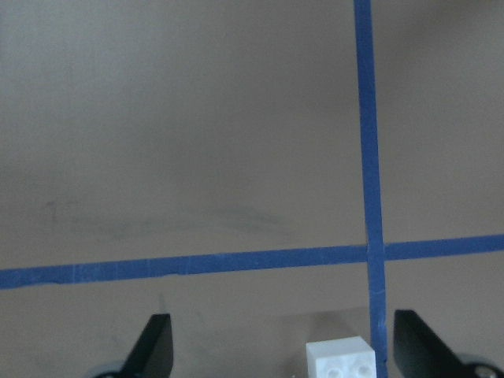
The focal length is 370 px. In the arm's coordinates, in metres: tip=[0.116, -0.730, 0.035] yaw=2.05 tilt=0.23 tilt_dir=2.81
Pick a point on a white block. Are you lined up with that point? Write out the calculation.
White block: at (342, 357)
Going straight down, the gripper lands at: (263, 298)
Offset right in the image ~ 0.037 m
Offset up in the image ~ -0.027 m
Image right, in the arm's axes = (cos(yaw), sin(yaw)) = (cos(2.05), sin(2.05)) = (-0.461, 0.887)
Image up, in the arm's axes = (-sin(yaw), cos(yaw)) = (-0.887, -0.461)
Move = offset right * image right + offset up * image up = 0.037 * (-0.461, 0.887) + (-0.027) * (-0.887, -0.461) = (0.007, 0.045) m
Target = tip + move = (0.116, -0.730) + (0.007, 0.045) = (0.123, -0.685) m
Length of the move = sqrt(0.007**2 + 0.045**2) = 0.046 m
Lined up (within 0.02 m)? 0.046 >= 0.02, so no
